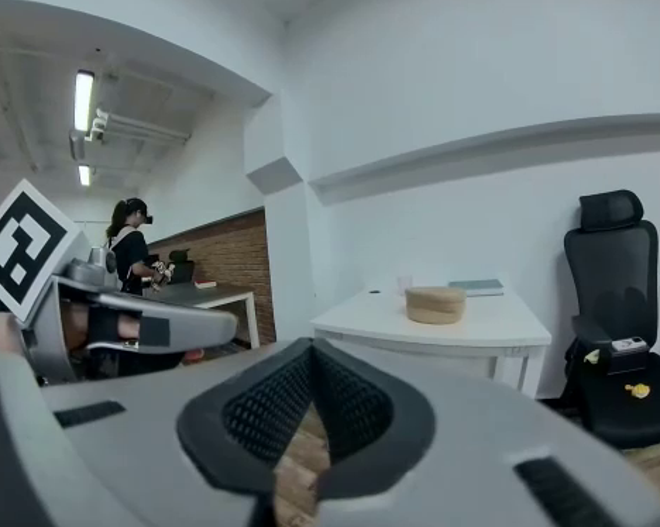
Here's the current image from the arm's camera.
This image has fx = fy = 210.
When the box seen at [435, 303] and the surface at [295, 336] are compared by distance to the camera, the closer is the box seen at [435, 303].
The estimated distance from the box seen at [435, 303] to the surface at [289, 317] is 1.05 m.
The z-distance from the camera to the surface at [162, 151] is 3.04 m.
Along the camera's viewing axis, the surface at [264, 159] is 1.25 m out.
